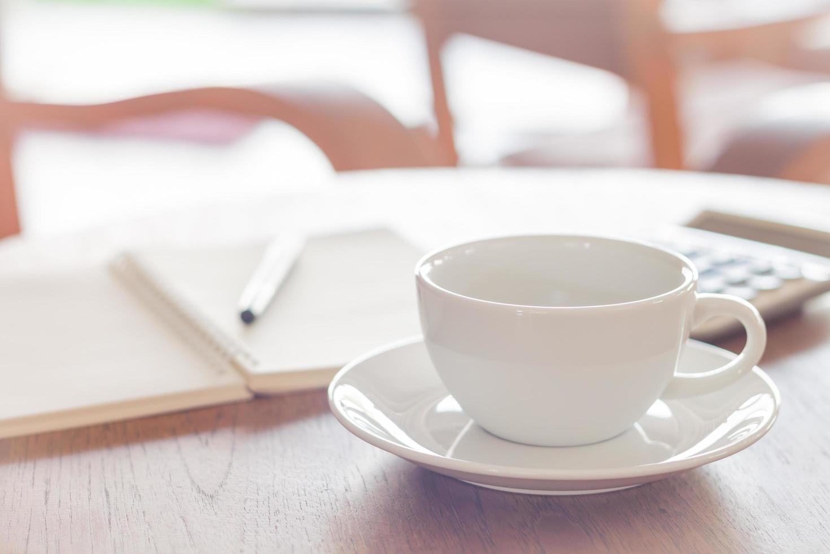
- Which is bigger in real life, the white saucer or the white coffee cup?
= white saucer
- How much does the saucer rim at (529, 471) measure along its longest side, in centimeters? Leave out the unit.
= 13.5
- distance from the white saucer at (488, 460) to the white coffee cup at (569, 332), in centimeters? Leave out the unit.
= 5.2
